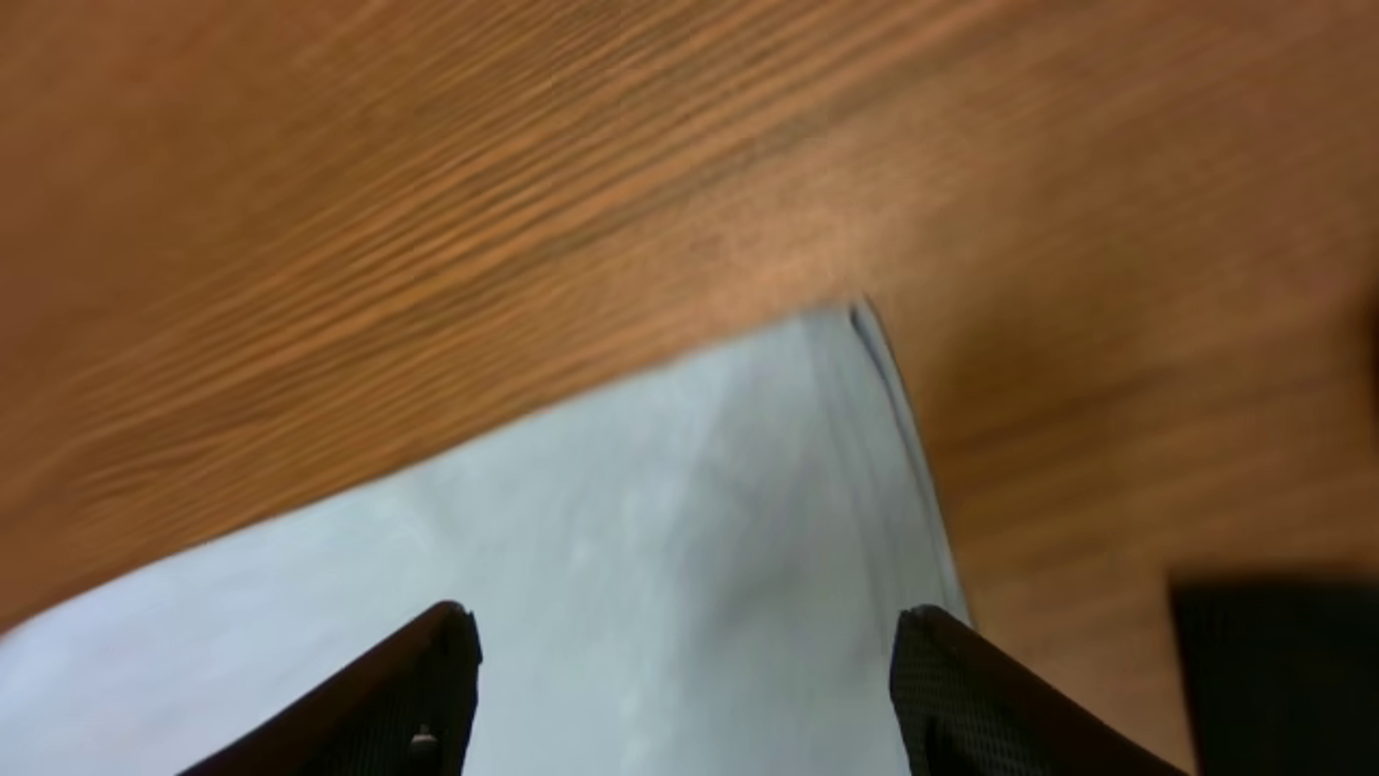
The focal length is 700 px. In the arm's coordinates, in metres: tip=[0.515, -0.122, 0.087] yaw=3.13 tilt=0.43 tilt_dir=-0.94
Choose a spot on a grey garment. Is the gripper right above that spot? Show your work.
Grey garment: at (677, 535)
Going straight down, the gripper lands at: (772, 497)
Gap right in the picture ≈ -0.025 m
Gap up in the picture ≈ -0.011 m
Picture right, in the arm's axes = (cos(yaw), sin(yaw)) = (cos(3.13), sin(3.13)) = (-1.000, 0.012)
Picture up, in the arm's axes = (-sin(yaw), cos(yaw)) = (-0.012, -1.000)
Move = gap right · picture right + gap up · picture up = -0.025 · (-1.000, 0.012) + (-0.011) · (-0.012, -1.000) = (0.025, 0.011) m
New position = tip + move = (0.515, -0.122) + (0.025, 0.011) = (0.540, -0.111) m
Length of the move = √(0.025² + 0.011²) = 0.027 m
Lined up (within 0.02 m)? 0.027 ≥ 0.02, so no
